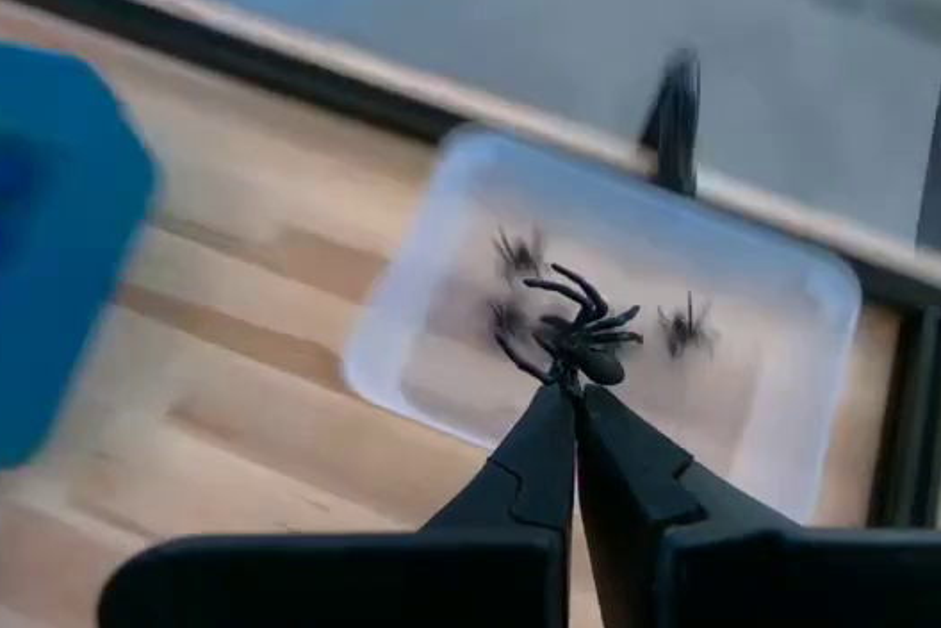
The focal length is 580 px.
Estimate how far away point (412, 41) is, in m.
1.39
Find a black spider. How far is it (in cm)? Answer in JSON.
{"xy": [687, 332], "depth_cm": 29.7}
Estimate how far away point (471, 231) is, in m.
0.31
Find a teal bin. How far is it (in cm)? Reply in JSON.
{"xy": [54, 122], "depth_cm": 29.1}
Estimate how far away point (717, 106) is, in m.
1.40
